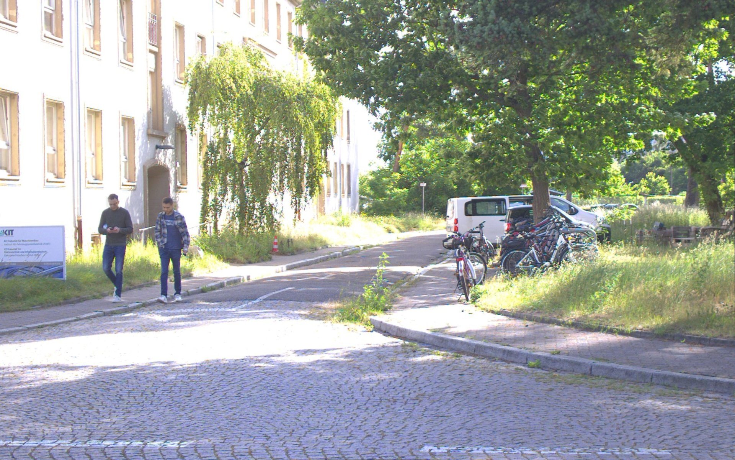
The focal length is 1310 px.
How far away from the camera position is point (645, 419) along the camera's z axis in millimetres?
9375

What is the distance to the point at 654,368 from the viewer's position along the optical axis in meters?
12.1

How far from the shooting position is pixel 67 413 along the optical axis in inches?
388

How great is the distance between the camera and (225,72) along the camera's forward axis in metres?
41.8

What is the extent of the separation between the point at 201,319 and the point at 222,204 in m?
24.6

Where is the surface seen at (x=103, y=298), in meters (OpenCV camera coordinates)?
(-4.64, 1.29, 23.30)

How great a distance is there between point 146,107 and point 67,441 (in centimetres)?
3108

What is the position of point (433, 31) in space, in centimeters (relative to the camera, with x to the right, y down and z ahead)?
(166, -468, 3184)

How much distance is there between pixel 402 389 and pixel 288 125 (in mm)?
31263

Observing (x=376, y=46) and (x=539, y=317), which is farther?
(x=376, y=46)

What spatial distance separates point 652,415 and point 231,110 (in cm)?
3350

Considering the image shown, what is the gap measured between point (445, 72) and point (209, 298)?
12426 millimetres

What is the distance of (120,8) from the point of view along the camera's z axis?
120 ft

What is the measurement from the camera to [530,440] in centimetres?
846

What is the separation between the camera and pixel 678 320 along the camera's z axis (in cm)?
1466

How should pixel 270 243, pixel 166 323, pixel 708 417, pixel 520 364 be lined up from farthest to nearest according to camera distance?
1. pixel 270 243
2. pixel 166 323
3. pixel 520 364
4. pixel 708 417

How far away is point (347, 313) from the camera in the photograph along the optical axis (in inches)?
734

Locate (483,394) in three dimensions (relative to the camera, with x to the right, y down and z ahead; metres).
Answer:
(0.98, 1.38, 10.81)

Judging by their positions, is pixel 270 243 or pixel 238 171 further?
pixel 238 171

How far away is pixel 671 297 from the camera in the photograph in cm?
1689

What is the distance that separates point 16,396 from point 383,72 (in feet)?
68.0

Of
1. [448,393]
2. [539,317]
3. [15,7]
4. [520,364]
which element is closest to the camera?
[448,393]

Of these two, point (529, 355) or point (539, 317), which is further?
point (539, 317)
